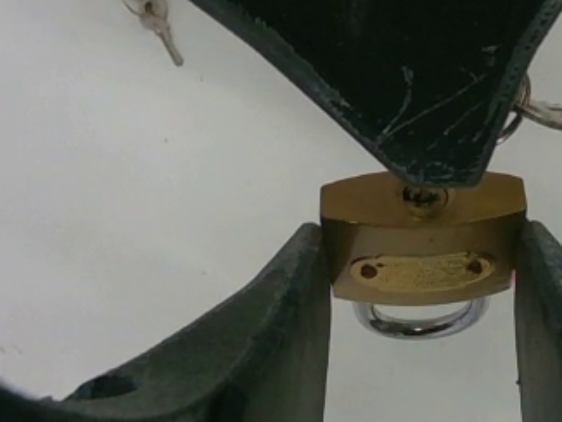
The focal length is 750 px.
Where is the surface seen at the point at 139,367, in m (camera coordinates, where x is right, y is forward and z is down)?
(-0.015, 0.087, 0.017)

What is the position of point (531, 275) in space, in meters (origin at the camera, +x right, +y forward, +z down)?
(0.040, 0.115, 0.011)

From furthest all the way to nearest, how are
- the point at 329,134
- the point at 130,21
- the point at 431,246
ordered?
the point at 130,21 > the point at 329,134 > the point at 431,246

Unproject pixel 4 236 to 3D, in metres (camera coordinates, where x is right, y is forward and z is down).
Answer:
(-0.169, 0.517, 0.014)

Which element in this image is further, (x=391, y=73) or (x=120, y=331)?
(x=120, y=331)

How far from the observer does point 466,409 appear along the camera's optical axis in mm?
359

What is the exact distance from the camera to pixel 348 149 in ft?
1.237

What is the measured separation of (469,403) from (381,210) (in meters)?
0.255

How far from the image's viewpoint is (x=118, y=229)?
0.465 m

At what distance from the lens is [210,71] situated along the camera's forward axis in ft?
1.373

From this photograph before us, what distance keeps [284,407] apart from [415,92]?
41 millimetres

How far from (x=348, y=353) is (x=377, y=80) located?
31.3 centimetres

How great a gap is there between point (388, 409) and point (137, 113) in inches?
8.51

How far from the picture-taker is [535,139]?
32.4cm

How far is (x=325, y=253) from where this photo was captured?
0.136 meters

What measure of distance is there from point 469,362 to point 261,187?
0.141m

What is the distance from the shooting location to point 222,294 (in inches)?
16.92

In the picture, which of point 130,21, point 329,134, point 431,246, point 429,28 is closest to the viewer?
point 429,28

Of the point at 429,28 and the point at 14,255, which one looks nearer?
the point at 429,28

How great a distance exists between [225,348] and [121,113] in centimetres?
38.2

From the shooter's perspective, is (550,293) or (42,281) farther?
(42,281)

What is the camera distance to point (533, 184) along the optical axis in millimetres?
327

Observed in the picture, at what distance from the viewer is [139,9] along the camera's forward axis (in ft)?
1.427
